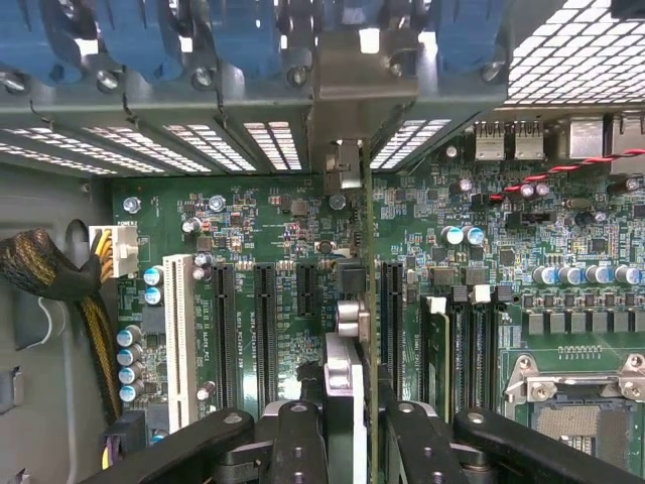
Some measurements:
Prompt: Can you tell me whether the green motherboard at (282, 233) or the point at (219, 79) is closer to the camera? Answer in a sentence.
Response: Between the green motherboard at (282, 233) and the point at (219, 79), the one that comes first in depth is the point at (219, 79).

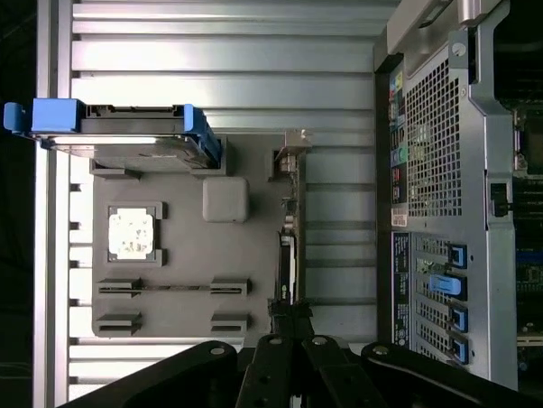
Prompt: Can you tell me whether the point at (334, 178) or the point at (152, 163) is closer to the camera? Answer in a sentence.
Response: Between the point at (334, 178) and the point at (152, 163), the one that comes first in depth is the point at (152, 163).

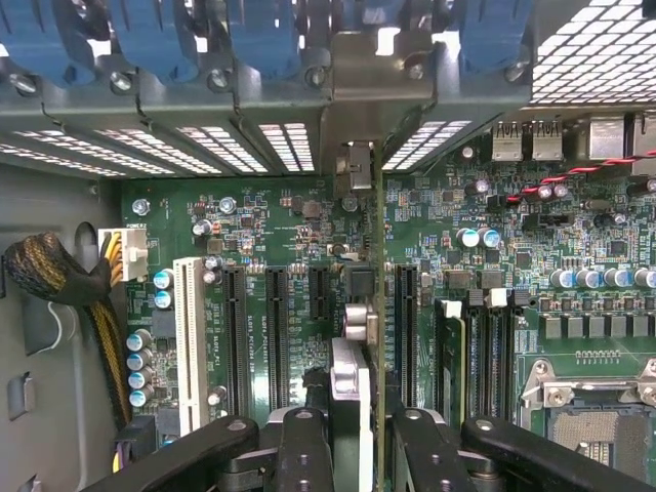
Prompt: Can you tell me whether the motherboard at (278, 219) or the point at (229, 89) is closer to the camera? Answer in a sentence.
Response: Between the motherboard at (278, 219) and the point at (229, 89), the one that comes first in depth is the point at (229, 89).

